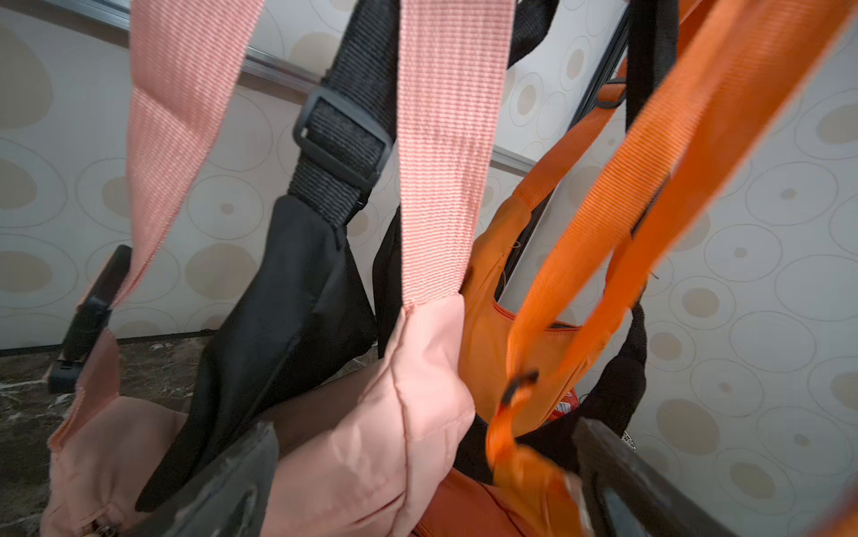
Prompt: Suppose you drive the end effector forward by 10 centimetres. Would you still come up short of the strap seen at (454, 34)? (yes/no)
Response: No

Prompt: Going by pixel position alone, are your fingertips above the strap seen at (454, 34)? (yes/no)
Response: No

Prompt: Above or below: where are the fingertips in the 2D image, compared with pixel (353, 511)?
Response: Above

